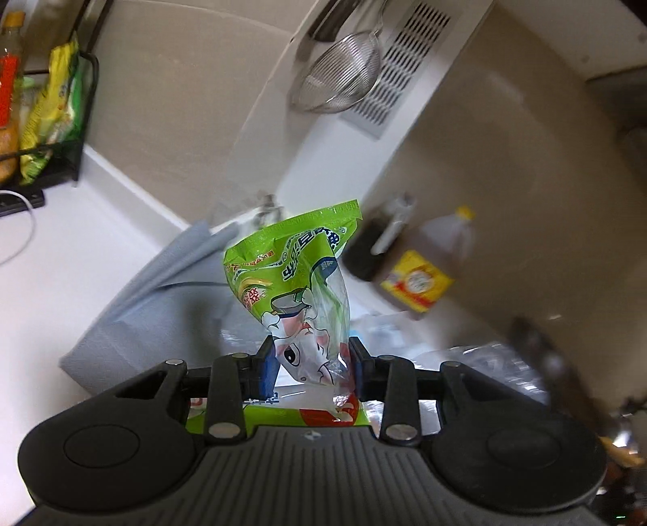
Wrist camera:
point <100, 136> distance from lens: 39.0 cm.
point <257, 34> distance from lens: 30.0 cm.
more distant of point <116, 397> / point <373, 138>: Point <373, 138>.
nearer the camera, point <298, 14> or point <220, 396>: Point <220, 396>.
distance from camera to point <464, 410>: 6.6 cm.
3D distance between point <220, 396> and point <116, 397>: 3.1 cm.
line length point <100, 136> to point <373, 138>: 49.0 cm.
